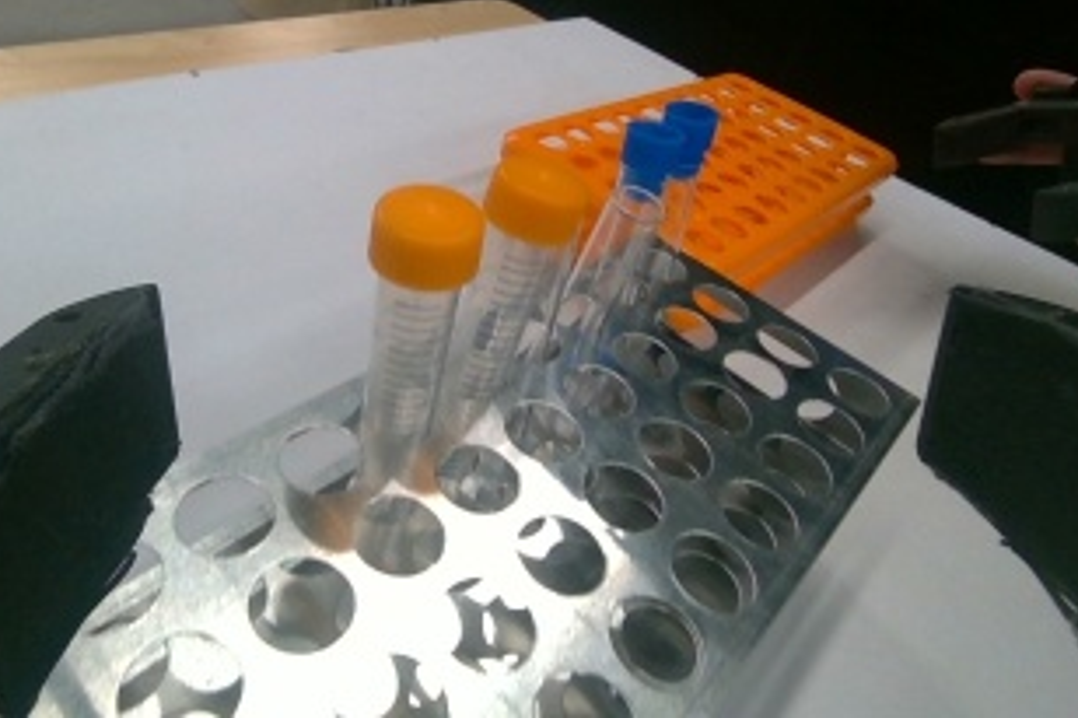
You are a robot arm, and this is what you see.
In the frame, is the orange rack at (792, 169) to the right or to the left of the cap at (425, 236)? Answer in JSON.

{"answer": "right"}

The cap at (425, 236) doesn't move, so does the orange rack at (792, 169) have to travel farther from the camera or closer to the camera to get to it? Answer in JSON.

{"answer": "closer"}

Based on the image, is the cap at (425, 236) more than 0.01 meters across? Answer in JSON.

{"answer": true}

